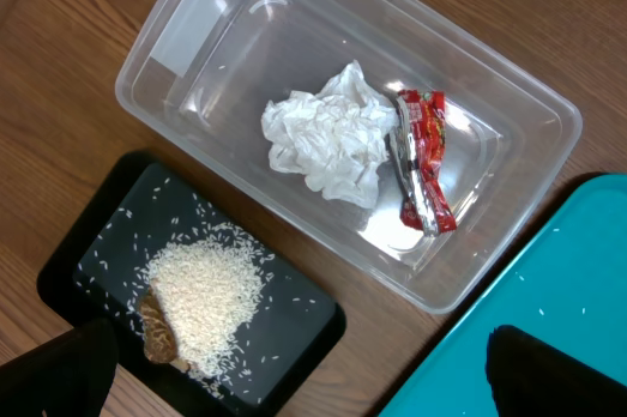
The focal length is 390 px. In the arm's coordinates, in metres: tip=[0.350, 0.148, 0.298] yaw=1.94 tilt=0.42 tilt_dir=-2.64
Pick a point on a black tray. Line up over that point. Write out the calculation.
Black tray: pixel (295, 328)
Going straight down, the gripper lands at: (318, 235)
Gap right in the image: about -0.025 m
Gap up in the image: about -0.111 m
Image right, in the arm's axes = (cos(yaw), sin(yaw)) = (cos(1.94), sin(1.94)) = (-0.361, 0.933)
Image up, in the arm's axes = (-sin(yaw), cos(yaw)) = (-0.933, -0.361)
Move = gap right * image right + gap up * image up = -0.025 * (-0.361, 0.933) + (-0.111) * (-0.933, -0.361) = (0.113, 0.017) m
New position = tip + move = (0.350, 0.148) + (0.113, 0.017) = (0.463, 0.165) m
Distance to move = sqrt(0.113^2 + 0.017^2) = 0.114 m
Lined up before moving (within 0.02 m)? 0.114 >= 0.02, so no
